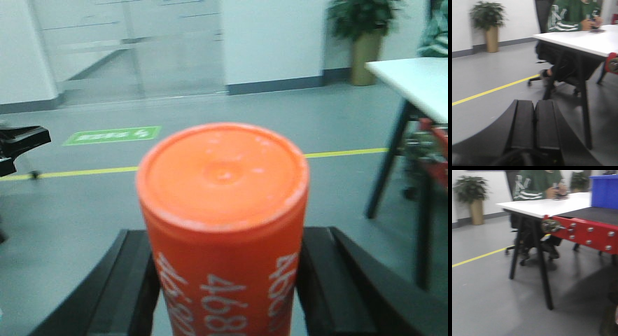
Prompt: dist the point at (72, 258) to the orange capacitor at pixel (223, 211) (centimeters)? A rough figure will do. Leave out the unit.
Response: 175

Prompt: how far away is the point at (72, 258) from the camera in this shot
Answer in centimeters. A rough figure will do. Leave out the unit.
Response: 162

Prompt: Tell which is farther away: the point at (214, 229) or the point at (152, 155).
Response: point at (152, 155)

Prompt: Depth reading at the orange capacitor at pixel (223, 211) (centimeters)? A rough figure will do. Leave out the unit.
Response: 8

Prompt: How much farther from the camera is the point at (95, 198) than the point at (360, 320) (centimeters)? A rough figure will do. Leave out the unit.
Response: 203

